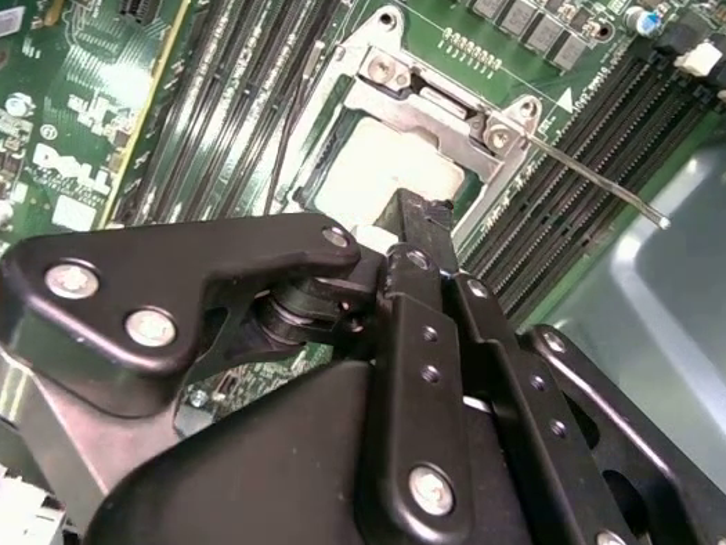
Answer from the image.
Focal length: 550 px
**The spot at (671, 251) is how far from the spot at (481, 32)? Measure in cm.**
The spot at (671, 251) lies at a distance from the spot at (481, 32) of about 10.3 cm.

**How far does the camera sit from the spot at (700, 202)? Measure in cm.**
The distance from the camera to the spot at (700, 202) is 19.0 cm.

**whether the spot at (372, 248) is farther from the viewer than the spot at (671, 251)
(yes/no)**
no

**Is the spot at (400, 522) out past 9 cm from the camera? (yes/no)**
no

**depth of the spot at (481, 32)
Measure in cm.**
From where the picture was taken, the spot at (481, 32) is about 16.9 cm away.

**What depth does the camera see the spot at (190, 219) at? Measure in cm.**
The depth of the spot at (190, 219) is 20.1 cm.

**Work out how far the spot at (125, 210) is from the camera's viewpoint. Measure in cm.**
The depth of the spot at (125, 210) is 18.8 cm.

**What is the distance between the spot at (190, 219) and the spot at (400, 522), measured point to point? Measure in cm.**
The spot at (400, 522) lies at a distance from the spot at (190, 219) of about 16.4 cm.

